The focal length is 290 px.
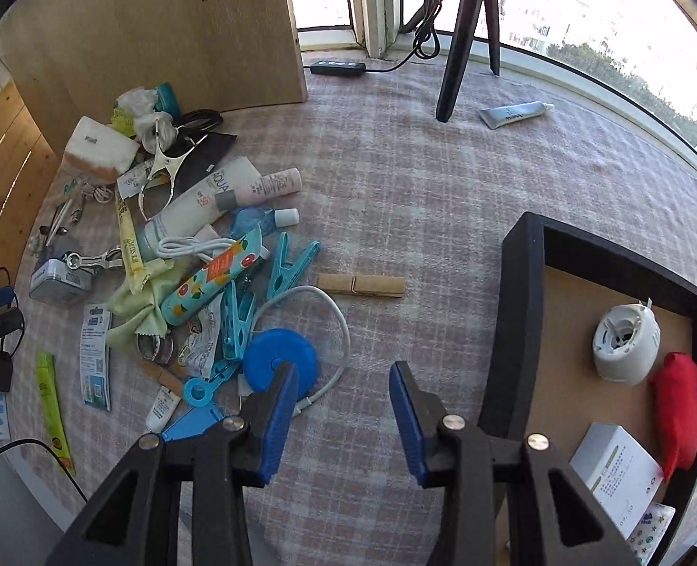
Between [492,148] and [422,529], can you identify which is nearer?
[422,529]

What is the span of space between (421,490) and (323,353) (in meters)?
0.122

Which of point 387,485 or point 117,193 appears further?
point 117,193

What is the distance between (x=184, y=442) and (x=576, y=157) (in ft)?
1.300

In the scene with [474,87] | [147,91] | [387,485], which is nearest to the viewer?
[387,485]

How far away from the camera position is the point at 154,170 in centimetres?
22.2

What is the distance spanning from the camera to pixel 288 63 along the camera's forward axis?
9.27 inches

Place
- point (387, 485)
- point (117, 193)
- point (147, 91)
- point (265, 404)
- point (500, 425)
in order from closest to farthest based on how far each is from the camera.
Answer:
point (265, 404) < point (500, 425) < point (387, 485) < point (147, 91) < point (117, 193)

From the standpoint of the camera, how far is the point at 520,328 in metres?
0.151

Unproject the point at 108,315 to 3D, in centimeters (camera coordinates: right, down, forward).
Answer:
(-23.7, 3.0, 21.8)

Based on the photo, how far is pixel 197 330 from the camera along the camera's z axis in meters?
0.202

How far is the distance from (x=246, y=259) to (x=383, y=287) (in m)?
0.092

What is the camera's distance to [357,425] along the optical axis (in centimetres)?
18.0

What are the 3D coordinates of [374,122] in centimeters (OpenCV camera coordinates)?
(2.6, -15.9, 25.9)

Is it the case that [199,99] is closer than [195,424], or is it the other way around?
[195,424]

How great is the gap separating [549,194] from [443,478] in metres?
0.265

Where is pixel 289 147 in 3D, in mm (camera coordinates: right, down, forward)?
(-56, -131, 258)

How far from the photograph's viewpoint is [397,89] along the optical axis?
274mm

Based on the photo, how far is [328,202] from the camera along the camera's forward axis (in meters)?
0.233

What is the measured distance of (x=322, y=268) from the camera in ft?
0.708

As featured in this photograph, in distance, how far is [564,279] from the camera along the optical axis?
0.634ft

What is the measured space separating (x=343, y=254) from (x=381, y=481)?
167mm

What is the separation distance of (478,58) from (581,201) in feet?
0.792
